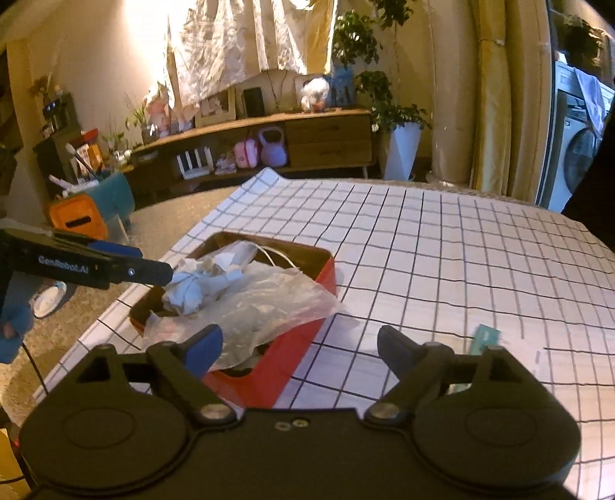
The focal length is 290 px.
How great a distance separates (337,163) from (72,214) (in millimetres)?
1450

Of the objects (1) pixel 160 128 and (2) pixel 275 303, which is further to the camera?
(1) pixel 160 128

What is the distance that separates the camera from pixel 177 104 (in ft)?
5.436

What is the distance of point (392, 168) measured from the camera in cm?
163.8

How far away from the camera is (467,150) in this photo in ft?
4.512

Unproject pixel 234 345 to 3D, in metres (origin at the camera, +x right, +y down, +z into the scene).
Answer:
(-0.051, 0.062, 0.206)

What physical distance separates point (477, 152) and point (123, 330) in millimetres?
1692

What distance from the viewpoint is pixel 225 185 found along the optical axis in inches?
74.93

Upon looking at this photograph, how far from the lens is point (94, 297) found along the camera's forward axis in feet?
1.327

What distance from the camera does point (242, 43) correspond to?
1.386m

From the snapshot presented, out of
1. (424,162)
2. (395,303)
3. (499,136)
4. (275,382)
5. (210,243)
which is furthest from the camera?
(424,162)

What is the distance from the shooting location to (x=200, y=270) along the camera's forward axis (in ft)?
0.953

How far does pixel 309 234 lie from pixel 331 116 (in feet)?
4.215

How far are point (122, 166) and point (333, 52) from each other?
68.37 inches

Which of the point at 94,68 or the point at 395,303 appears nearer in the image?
the point at 395,303

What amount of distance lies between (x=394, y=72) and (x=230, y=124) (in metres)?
1.092

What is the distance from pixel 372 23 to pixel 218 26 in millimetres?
956

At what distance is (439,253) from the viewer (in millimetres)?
385

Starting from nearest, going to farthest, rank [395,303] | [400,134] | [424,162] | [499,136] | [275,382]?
[275,382]
[395,303]
[499,136]
[400,134]
[424,162]

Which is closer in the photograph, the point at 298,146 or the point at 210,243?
the point at 210,243

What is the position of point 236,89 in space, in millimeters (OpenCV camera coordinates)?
(-453, -1191, 1670)

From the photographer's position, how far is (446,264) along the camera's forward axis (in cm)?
36.4

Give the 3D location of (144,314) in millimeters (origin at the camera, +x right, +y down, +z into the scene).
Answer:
(-183, 60, 293)
